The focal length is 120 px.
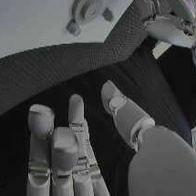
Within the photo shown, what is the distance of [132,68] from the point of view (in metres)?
1.912

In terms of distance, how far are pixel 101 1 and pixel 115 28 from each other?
17.4 centimetres

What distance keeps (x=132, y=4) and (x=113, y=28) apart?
0.264 ft

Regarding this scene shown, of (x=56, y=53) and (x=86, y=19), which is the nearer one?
(x=86, y=19)

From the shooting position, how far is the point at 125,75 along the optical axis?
5.886 ft

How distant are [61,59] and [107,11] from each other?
13.5 cm

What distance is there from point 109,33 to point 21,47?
260 mm

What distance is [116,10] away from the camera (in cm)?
28.3

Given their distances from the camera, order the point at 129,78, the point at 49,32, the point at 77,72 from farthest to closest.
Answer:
the point at 129,78 > the point at 77,72 > the point at 49,32

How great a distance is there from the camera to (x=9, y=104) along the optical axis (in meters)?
0.232

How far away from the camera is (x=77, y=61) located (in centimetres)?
35.8

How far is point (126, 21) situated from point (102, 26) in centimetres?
11.5

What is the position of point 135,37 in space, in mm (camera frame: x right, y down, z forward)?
(166, -237, 551)

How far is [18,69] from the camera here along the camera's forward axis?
0.647ft

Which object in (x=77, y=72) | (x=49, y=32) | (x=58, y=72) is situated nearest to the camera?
(x=49, y=32)

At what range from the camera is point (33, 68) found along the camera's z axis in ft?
0.758

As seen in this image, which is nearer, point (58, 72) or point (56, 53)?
point (56, 53)

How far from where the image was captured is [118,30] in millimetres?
388

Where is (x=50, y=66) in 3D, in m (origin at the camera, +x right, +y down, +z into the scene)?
(-0.108, -0.060, 0.275)

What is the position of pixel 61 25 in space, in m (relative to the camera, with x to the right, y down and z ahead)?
(-0.064, -0.104, 0.205)

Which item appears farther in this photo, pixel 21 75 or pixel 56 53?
pixel 56 53

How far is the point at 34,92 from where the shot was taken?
0.930 feet

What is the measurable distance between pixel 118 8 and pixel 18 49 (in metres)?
0.227
